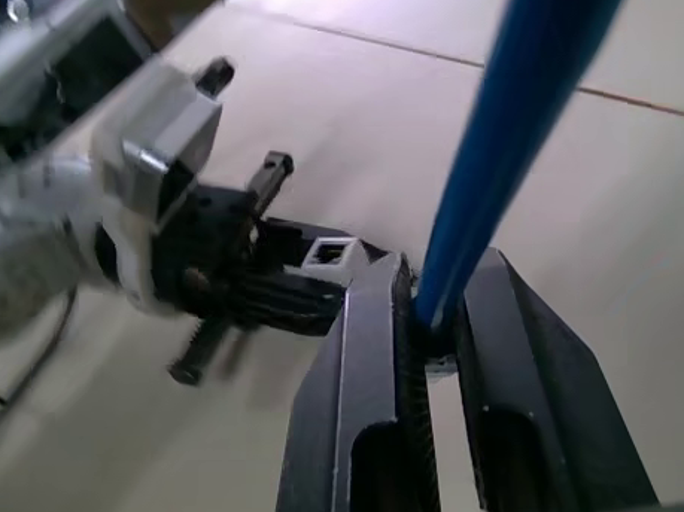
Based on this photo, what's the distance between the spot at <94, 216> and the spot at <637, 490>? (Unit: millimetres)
258

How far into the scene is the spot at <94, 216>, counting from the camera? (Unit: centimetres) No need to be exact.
27

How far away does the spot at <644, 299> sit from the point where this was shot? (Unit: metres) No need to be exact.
0.20

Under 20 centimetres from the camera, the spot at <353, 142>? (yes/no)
no

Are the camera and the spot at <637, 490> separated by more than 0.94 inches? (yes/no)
yes

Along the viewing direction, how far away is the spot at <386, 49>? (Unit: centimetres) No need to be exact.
43

